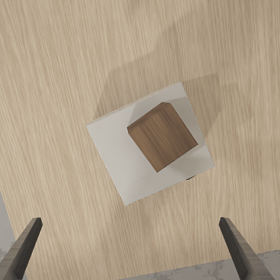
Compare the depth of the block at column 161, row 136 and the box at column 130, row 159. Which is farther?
The box.
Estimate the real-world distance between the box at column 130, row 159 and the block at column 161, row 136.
About 2.3in.
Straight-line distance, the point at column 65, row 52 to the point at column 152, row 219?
About 9.6in.
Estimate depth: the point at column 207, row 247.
About 13.3in.
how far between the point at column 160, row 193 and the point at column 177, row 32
About 8.1in.
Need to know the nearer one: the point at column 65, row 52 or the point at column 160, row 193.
The point at column 65, row 52.
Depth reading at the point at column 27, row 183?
About 11.8in.
